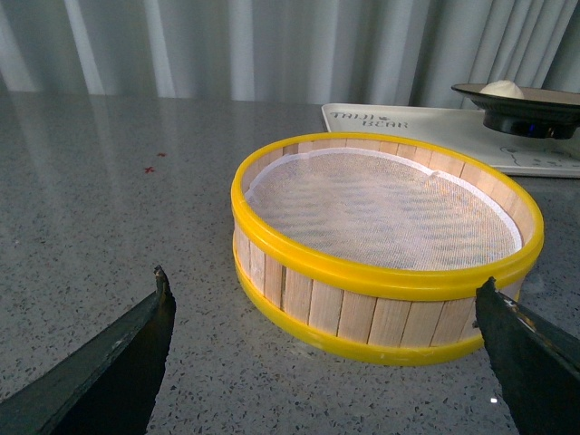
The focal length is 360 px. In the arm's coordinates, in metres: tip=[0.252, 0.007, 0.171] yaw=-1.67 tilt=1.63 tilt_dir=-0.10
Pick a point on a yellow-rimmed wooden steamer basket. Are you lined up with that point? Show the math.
Yellow-rimmed wooden steamer basket: pixel (369, 313)
Where the gripper would land, going straight down: below the image
Offset right in the image: about 0.035 m
Offset up in the image: about 0.068 m
Image right, in the arm's axes = (cos(yaw), sin(yaw)) = (cos(-1.67), sin(-1.67)) = (-0.099, -0.995)
Image up, in the arm's axes = (-sin(yaw), cos(yaw)) = (0.995, -0.099)
Move = offset right * image right + offset up * image up = 0.035 * (-0.099, -0.995) + 0.068 * (0.995, -0.099) = (0.064, -0.042) m
New position = tip + move = (0.252, 0.007) + (0.064, -0.042) = (0.316, -0.035) m
Length of the move = sqrt(0.064^2 + (-0.042)^2) = 0.077 m
Lined up (within 0.02 m)? 0.077 >= 0.02, so no
